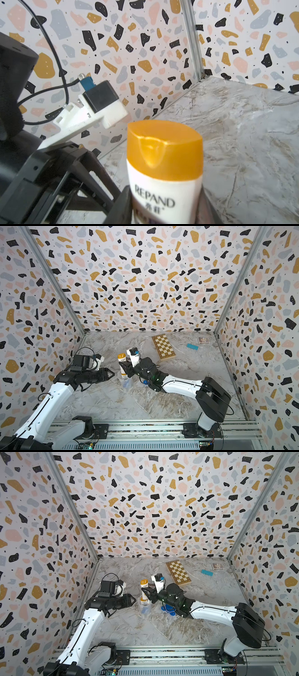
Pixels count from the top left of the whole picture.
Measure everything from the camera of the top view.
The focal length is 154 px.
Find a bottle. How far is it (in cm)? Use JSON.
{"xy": [164, 183], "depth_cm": 6.5}
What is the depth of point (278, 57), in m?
0.464
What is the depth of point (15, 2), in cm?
37.7
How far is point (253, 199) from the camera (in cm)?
28.7
